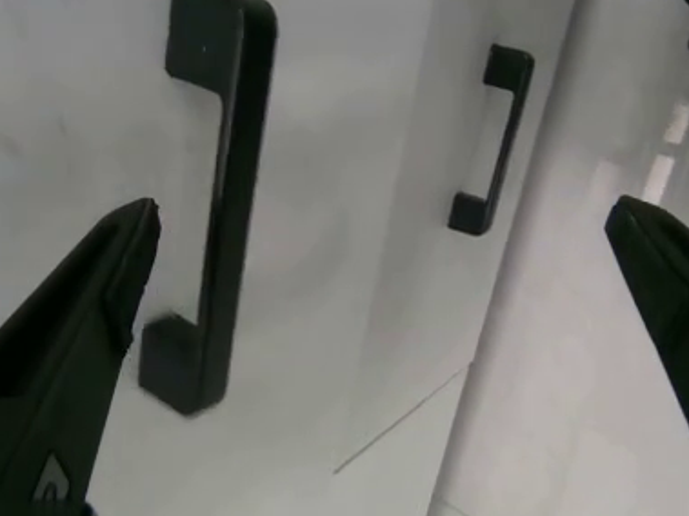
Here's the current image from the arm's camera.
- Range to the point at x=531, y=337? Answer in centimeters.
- Its depth is about 47.2 cm.
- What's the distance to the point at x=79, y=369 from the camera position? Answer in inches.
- Around 3.4 in.
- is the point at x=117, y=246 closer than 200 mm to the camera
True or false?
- True.
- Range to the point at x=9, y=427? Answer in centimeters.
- 7.1 cm from the camera.
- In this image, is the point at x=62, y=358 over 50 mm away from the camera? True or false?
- True.
